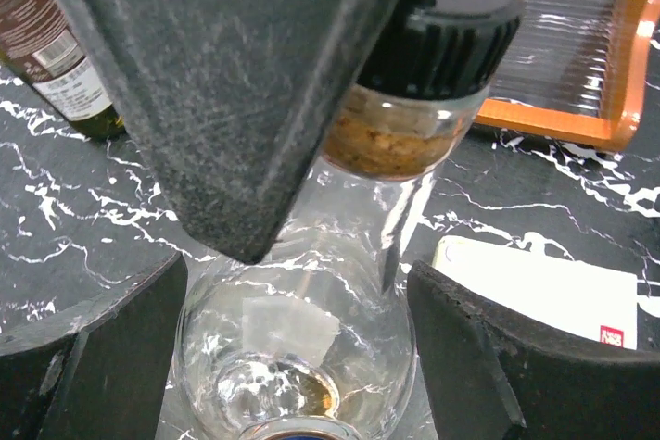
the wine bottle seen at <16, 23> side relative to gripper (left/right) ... left
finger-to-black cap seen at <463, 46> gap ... 4 inches
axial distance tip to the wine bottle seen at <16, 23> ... 8 inches
